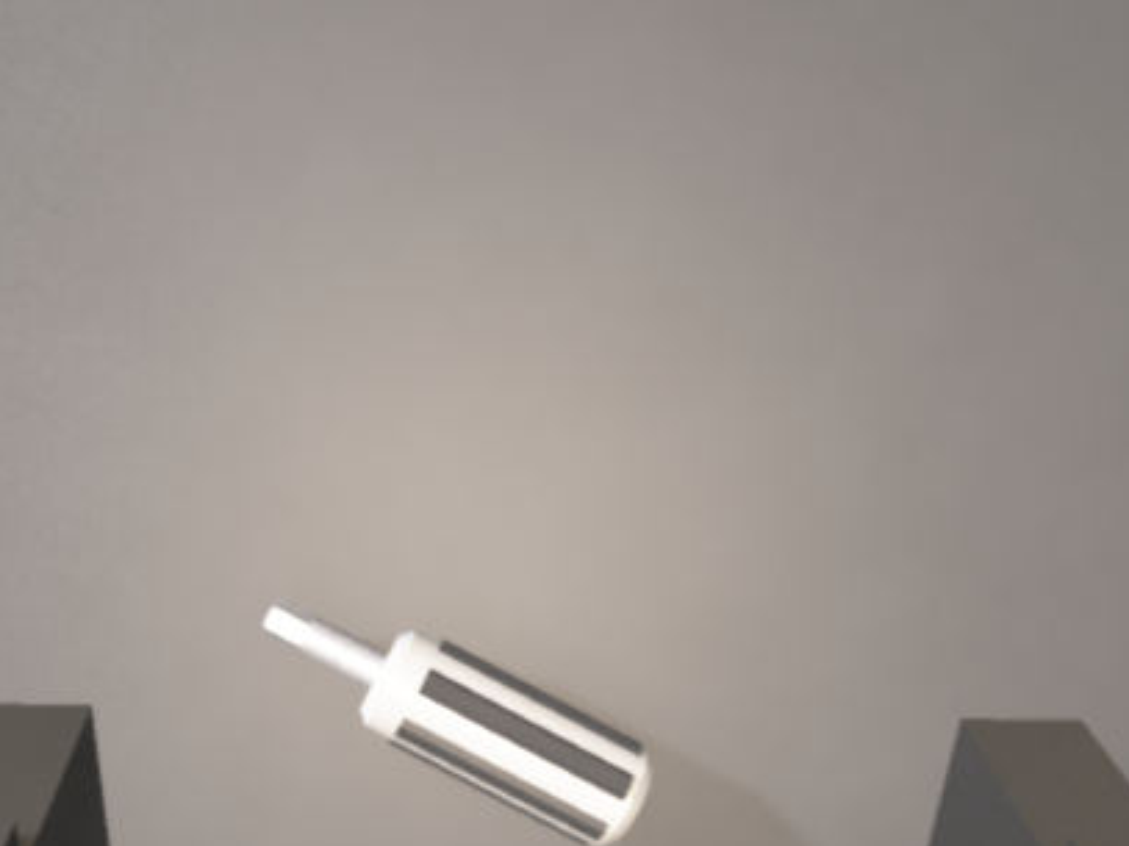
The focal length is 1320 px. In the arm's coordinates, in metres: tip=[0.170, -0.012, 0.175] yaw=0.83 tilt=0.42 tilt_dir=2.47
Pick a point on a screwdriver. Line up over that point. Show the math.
Screwdriver: at (484, 728)
Going straight down, the gripper lands at: (489, 602)
Error right in the image ≈ -0.001 m
Error up in the image ≈ -0.028 m
Image right, in the arm's axes = (cos(yaw), sin(yaw)) = (cos(0.83), sin(0.83)) = (0.675, 0.738)
Image up, in the arm's axes = (-sin(yaw), cos(yaw)) = (-0.738, 0.675)
Move = error right × image right + error up × image up = -0.001 × (0.675, 0.738) + (-0.028) × (-0.738, 0.675) = (0.020, -0.020) m
Goal = tip + move = (0.170, -0.012) + (0.020, -0.020) = (0.190, -0.032) m
Distance to move = √(0.020² + (-0.020)²) = 0.028 m
Lined up already (within 0.02 m)? 0.028 ≥ 0.02, so no
